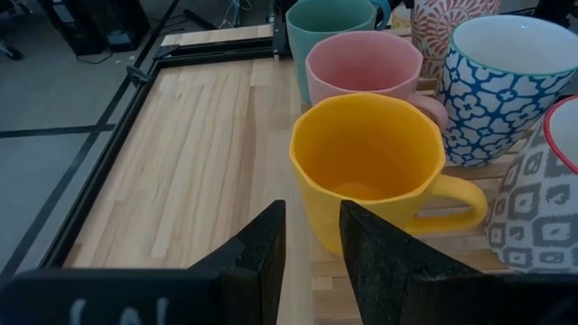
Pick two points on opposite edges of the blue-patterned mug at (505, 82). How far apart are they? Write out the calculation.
Actual span: about 12.1 cm
Opposite edges: (483, 165), (524, 17)
Span in the image = sqrt((524 - 483)^2 + (165 - 17)^2) = 154 px
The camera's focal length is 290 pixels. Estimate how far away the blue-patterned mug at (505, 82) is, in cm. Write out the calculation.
Depth = focal length * actual span / span in the image = 290 * 12.1 / 154 = 22.8 cm
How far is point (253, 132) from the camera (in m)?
0.579
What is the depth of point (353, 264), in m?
0.090
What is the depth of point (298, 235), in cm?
42.6
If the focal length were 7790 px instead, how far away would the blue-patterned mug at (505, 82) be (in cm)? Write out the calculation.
Depth = focal length * actual span / span in the image = 7790 * 12.1 / 154 = 612.1 cm
